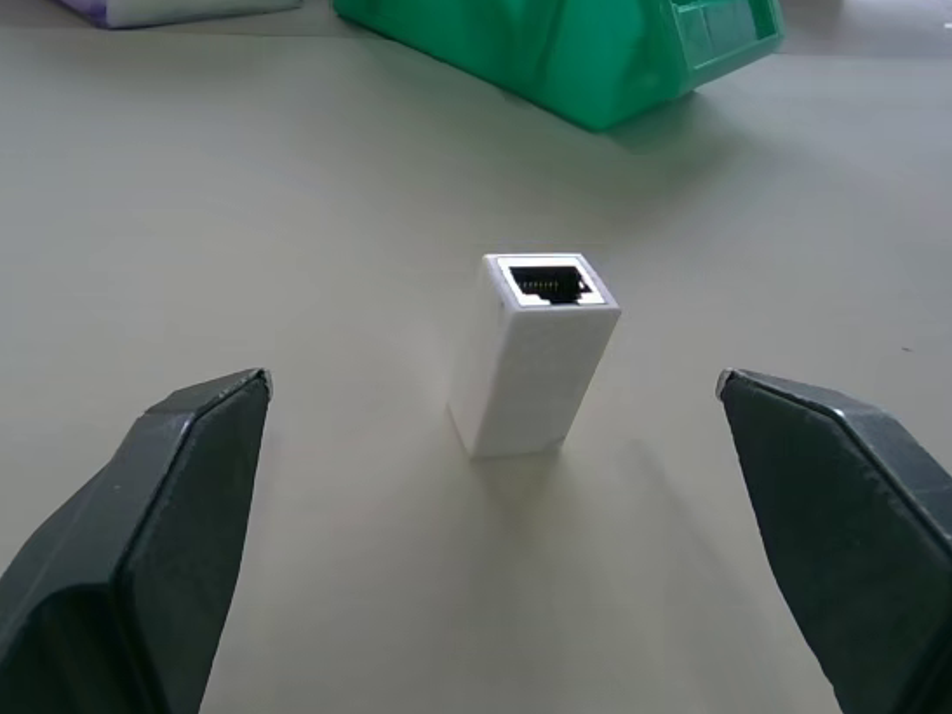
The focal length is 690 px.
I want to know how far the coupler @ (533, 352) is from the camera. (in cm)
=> Close to 11.5 centimeters.
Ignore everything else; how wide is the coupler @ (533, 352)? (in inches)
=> The coupler @ (533, 352): about 1.0 inches.
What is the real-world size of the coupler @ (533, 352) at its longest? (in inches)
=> I'd put the coupler @ (533, 352) at 1.6 inches.
